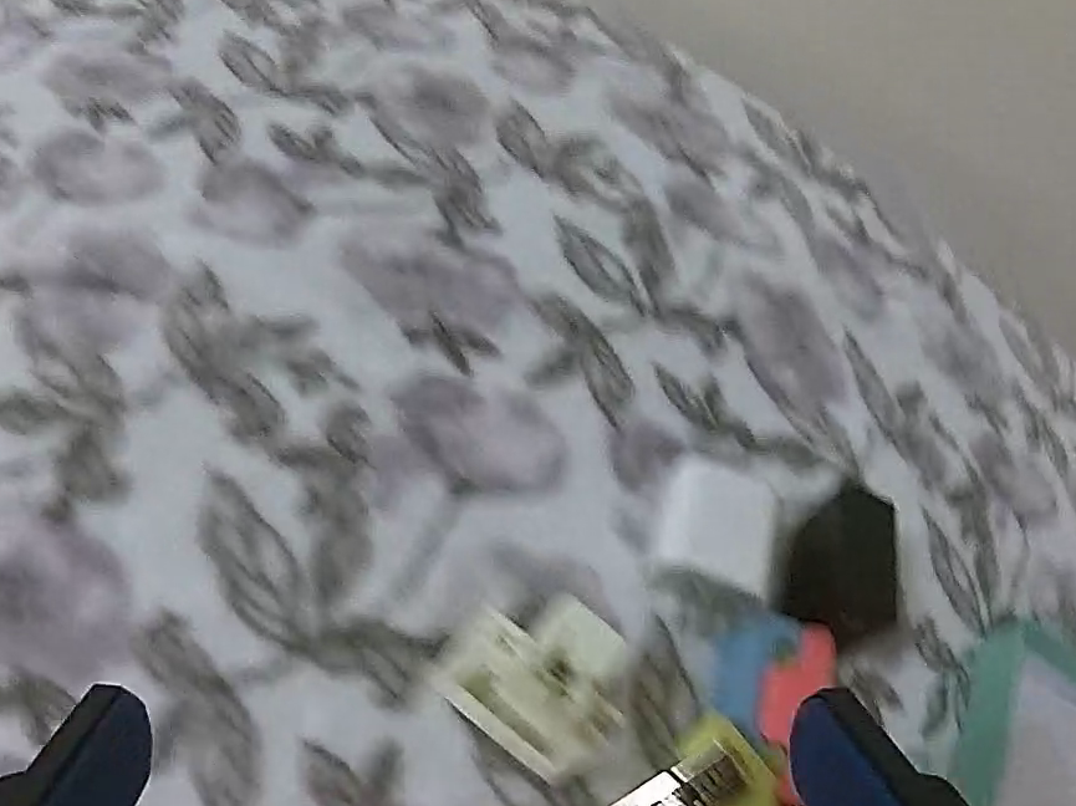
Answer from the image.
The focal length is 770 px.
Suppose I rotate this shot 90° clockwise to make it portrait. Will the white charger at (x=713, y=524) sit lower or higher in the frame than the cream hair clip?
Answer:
Lower.
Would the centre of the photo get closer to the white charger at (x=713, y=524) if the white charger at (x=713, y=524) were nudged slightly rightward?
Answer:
No.
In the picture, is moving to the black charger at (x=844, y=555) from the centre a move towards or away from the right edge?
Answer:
Towards.
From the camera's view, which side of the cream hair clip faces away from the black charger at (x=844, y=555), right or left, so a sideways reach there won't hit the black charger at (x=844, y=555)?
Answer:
Left.
